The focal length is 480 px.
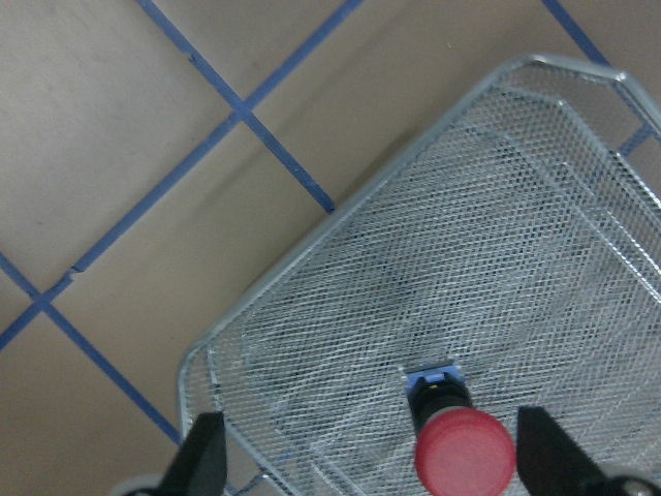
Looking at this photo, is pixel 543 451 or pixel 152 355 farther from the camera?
pixel 152 355

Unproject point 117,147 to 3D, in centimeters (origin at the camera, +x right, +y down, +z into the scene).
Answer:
(-17.8, -8.3, 39.6)

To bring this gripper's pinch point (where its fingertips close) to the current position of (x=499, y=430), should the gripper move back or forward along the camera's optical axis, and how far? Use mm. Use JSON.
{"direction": "forward", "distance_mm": 75}

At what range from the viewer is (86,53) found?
1.272ft

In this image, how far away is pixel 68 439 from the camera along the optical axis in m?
0.426

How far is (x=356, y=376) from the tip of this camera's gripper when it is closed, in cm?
24.5

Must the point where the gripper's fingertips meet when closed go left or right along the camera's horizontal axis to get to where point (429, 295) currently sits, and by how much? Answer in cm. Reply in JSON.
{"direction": "right", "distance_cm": 6.7}

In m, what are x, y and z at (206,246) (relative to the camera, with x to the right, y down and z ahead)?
(-0.106, -0.001, 0.404)

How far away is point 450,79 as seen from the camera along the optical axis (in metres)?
0.385

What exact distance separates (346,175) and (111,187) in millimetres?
196

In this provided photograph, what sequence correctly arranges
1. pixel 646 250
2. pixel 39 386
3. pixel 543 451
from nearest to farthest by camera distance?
1. pixel 543 451
2. pixel 646 250
3. pixel 39 386

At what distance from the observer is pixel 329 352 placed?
0.403 metres

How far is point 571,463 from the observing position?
0.370 ft

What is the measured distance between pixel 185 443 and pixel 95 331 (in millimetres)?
333

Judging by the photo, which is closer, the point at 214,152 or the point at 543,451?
the point at 543,451

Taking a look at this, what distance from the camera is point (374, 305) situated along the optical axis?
0.399 meters

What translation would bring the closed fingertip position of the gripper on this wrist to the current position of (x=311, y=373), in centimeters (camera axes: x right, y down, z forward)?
(-3.0, 4.8, 24.5)

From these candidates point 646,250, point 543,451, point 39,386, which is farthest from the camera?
point 39,386

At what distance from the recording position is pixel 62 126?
395mm

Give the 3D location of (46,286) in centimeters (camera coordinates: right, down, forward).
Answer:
(-24.5, 3.3, 41.0)

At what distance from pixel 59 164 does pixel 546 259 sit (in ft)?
1.334

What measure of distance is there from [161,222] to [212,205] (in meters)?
0.045

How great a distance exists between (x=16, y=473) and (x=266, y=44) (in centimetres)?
43.8

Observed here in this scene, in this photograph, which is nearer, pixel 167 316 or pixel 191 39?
pixel 191 39

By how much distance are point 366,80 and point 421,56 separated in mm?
48

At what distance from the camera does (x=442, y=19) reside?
1.248 feet

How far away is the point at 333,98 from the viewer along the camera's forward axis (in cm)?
38.9
